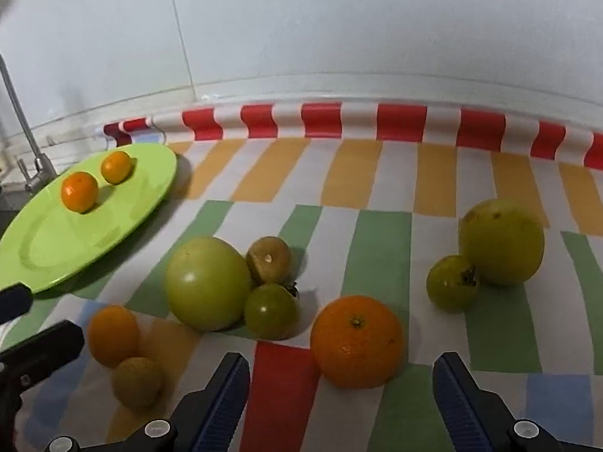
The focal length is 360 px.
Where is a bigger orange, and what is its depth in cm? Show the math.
Location: (357, 341)
Opposite edges: (310, 342), (406, 342)
Size in the image = 406 - 310 = 96 px
Actual size: about 4.1 cm
Depth = focal length * actual size / size in the image = 360 * 4.1 / 96 = 15.4 cm
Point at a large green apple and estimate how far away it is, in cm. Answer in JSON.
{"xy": [207, 284], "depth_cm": 16.4}
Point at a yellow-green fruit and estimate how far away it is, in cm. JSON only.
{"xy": [501, 241], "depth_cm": 16.6}
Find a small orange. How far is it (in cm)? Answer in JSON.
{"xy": [114, 336], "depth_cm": 15.6}
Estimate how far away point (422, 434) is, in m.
0.14
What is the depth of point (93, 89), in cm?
35.1
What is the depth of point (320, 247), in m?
0.23
